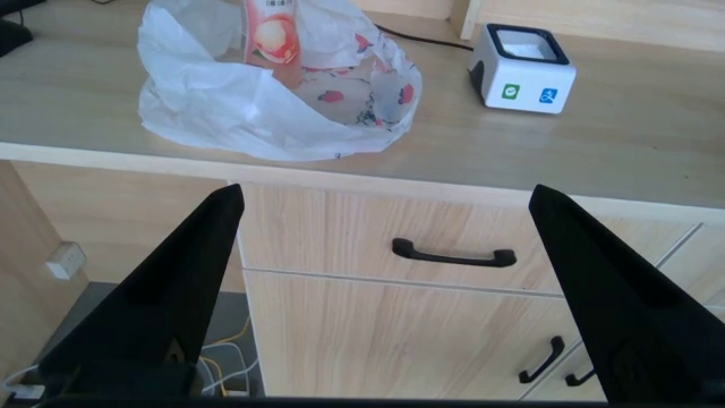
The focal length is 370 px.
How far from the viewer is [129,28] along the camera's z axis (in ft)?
1.68

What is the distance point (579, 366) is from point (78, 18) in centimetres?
87.7

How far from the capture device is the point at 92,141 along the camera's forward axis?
0.32 meters

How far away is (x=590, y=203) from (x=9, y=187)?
1238 millimetres

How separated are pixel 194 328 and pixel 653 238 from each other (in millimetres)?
409

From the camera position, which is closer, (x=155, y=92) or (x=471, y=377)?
(x=155, y=92)

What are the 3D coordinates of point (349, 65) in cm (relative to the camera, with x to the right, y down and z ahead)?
(-1.9, -18.6, 46.5)

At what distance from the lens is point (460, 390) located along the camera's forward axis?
59.6 cm

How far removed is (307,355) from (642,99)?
0.60m

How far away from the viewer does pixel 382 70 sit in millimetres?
428

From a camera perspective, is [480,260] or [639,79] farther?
[639,79]

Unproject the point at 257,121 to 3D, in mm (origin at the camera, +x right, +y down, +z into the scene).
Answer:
(-74, -64, 260)

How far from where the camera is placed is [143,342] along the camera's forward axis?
0.07 m

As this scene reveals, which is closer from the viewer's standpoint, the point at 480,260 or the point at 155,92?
the point at 155,92

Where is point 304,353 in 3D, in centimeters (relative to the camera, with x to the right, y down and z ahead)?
(-8.7, 20.1, 53.8)

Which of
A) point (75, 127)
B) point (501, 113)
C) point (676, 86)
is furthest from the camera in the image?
point (676, 86)

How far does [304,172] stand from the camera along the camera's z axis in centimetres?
30.8

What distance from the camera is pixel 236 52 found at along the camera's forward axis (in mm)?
394

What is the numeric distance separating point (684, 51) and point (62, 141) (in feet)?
3.24

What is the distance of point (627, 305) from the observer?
0.272ft

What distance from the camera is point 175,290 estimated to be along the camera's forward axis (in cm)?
8.4

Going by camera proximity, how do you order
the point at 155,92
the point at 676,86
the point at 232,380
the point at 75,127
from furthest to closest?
the point at 232,380 > the point at 676,86 > the point at 75,127 > the point at 155,92

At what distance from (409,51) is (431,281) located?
1.143ft
